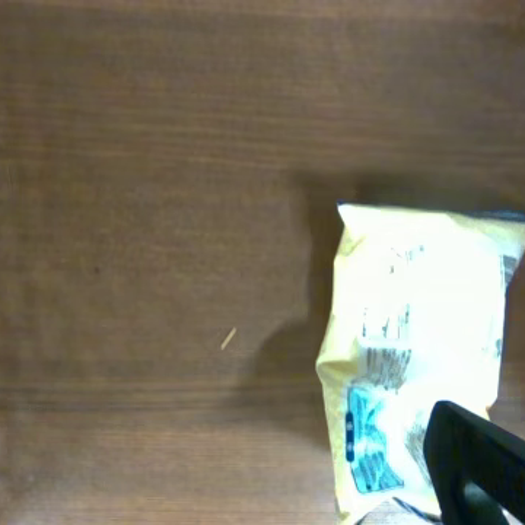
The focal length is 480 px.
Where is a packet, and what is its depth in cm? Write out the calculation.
Position in the image: (425, 263)
Edge pixels: (395, 497), (436, 212)
Span in pixels = √((436 − 395)² + (497 − 212)²) = 288 px
True span ≈ 17.0 cm
Distance from the camera = focal length × true span / span in pixels = 480 × 17.0 / 288 = 28.3 cm
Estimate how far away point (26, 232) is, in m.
0.316
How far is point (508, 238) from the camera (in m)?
0.284
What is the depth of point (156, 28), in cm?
32.0
